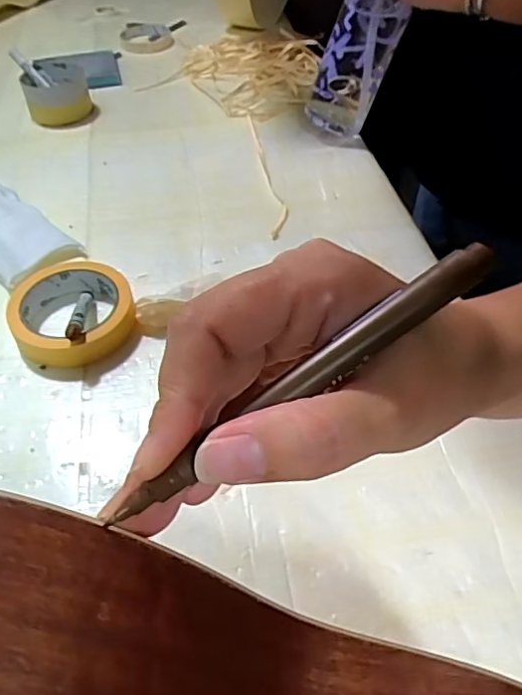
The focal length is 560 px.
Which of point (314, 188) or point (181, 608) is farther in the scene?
point (314, 188)

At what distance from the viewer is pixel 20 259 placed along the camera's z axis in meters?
0.516

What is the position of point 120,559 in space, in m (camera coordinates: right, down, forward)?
(-0.036, 0.055, 0.145)

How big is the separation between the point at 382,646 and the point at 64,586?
10.2 centimetres

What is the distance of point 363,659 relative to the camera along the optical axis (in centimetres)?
17.4

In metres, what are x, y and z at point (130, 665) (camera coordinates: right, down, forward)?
(-0.031, 0.077, 0.135)

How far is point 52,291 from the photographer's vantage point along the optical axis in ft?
1.613

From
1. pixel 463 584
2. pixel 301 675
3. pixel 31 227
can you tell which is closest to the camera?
pixel 301 675

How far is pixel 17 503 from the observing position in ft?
0.462

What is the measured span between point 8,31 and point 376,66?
0.657 m

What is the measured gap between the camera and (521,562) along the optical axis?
33.8 centimetres

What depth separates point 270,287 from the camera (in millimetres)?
147

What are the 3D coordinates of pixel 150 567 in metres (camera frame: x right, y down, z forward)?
(-0.029, 0.058, 0.149)

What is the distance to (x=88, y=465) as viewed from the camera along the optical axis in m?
0.391

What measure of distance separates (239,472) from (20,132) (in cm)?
71.4

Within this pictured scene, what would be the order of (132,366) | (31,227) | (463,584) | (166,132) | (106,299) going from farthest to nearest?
(166,132), (31,227), (106,299), (132,366), (463,584)

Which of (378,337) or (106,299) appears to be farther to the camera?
(106,299)

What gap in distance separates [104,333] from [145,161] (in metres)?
0.290

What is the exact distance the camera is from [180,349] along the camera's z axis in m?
0.142

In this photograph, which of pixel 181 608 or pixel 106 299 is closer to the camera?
pixel 181 608

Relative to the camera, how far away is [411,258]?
526 mm
